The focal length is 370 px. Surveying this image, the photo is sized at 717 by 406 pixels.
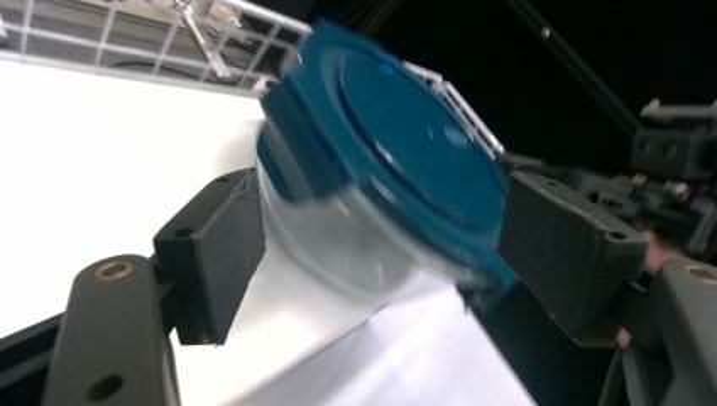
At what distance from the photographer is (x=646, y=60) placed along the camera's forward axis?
0.83 metres

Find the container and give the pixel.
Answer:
(398,159)

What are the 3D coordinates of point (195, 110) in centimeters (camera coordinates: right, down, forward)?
(-21.3, -12.0, 47.6)

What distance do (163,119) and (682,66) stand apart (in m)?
1.03

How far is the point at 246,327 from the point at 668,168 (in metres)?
0.36

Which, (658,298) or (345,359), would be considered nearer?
(658,298)

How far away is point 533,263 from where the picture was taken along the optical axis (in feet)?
0.32

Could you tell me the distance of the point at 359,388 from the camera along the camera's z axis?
0.39m

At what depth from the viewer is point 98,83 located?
401mm

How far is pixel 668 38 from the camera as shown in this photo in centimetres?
80.2

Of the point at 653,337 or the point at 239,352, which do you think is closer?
the point at 653,337

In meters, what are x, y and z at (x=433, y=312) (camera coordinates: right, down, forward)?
(0.114, 0.166, 0.558)

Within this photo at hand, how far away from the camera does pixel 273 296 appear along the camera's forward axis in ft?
1.24

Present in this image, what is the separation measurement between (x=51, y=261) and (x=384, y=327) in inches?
13.81

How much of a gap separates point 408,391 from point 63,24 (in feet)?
1.91

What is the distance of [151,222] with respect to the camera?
345 mm

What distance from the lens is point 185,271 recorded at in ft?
0.24

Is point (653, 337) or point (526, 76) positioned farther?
point (526, 76)
